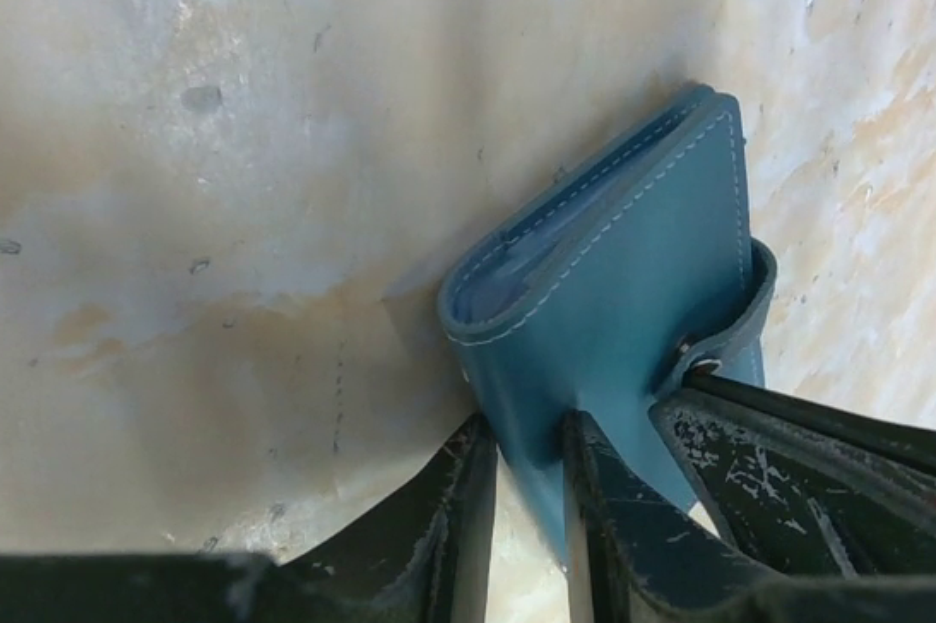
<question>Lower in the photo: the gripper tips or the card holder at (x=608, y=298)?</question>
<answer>the gripper tips</answer>
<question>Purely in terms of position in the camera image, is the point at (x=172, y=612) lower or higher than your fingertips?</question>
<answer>lower</answer>
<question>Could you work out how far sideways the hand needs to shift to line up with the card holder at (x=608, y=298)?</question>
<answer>right by 0.6 in</answer>
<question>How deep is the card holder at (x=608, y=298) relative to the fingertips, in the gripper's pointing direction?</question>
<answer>0.5 in</answer>
